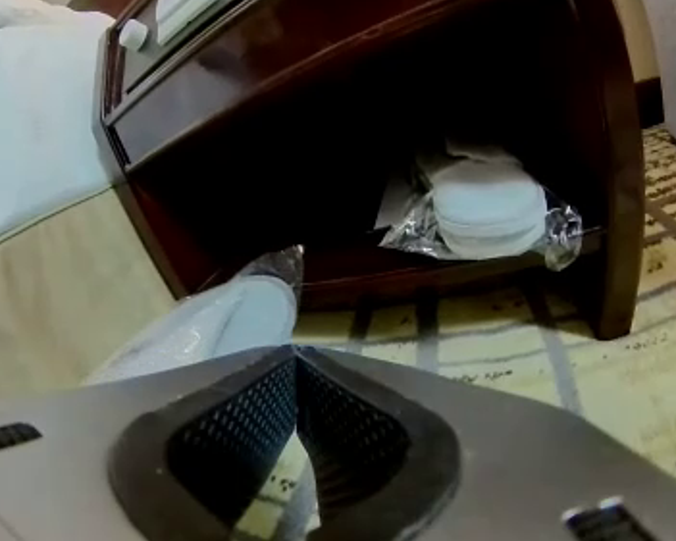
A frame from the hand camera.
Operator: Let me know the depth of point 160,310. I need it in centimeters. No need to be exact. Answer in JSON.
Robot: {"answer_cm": 38}
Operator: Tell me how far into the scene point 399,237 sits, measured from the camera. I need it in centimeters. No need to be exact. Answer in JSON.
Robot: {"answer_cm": 22}
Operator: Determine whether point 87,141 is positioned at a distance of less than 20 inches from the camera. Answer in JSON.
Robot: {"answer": true}
